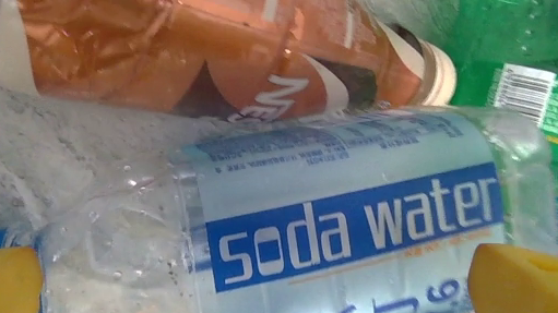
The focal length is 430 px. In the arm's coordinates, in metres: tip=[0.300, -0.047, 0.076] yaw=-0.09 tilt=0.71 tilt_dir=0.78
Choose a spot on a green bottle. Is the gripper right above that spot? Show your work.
Green bottle: at (519, 43)
Going straight down, the gripper lands at: (248, 268)
Error right in the picture ≈ 0.122 m
Error up in the picture ≈ 0.066 m
Picture right, in the arm's axes = (cos(yaw), sin(yaw)) = (cos(-0.09), sin(-0.09)) = (0.996, -0.090)
Picture up, in the arm's axes = (-sin(yaw), cos(yaw)) = (0.090, 0.996)
Move = error right × picture right + error up × picture up = 0.122 × (0.996, -0.090) + 0.066 × (0.090, 0.996) = (0.127, 0.055) m
Target = tip + move = (0.300, -0.047) + (0.127, 0.055) = (0.427, 0.008) m
Length of the move = √(0.127² + 0.055²) = 0.138 m
Lined up (within 0.02 m)? 0.138 ≥ 0.02, so no
